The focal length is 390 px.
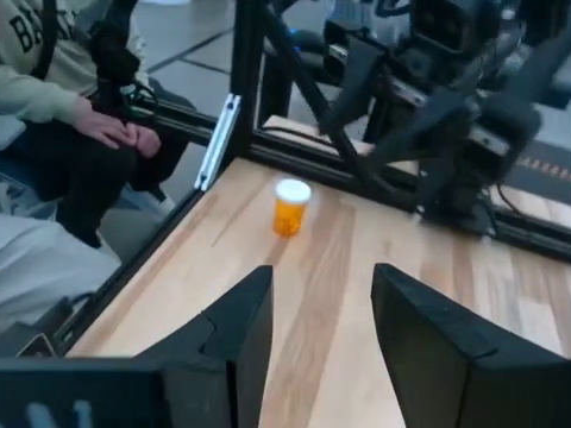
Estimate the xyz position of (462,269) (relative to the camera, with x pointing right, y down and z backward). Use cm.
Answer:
(24.5, 7.7, -53.0)

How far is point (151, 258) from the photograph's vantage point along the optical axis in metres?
0.458

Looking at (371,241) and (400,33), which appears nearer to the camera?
(400,33)

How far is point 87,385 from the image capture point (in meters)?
0.035

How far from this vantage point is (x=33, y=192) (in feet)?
3.599

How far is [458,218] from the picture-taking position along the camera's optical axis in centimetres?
58.2

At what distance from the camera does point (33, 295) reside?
588mm

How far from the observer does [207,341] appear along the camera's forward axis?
6.3 cm

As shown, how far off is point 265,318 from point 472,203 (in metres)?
0.559

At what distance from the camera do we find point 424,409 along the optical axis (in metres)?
0.073

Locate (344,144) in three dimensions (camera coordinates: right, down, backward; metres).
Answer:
(0.089, -0.105, -0.581)

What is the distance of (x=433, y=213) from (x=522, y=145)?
337 millimetres

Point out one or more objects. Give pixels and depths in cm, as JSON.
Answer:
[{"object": "seated person", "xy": [32, 107], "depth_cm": 72.5}]

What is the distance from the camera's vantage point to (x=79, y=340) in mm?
367

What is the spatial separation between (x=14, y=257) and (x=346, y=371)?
531mm

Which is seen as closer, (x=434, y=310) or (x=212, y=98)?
(x=434, y=310)

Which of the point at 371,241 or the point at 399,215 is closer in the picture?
the point at 371,241

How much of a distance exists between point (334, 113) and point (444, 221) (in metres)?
0.366
